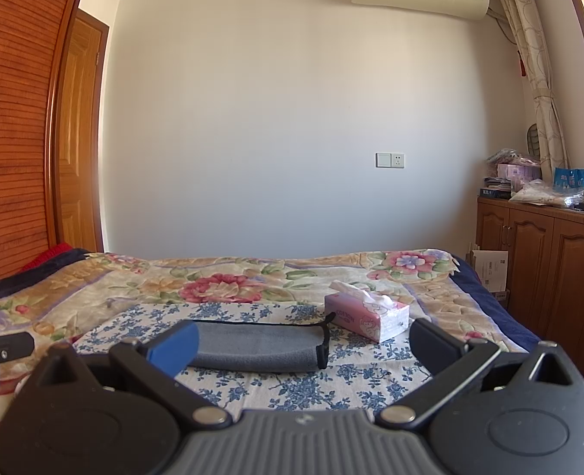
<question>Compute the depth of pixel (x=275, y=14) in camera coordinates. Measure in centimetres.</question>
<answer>Looks like 169 cm.</answer>
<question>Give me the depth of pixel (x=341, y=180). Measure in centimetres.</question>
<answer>Roughly 185 cm.</answer>
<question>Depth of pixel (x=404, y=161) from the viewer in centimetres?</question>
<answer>180 cm, roughly.</answer>
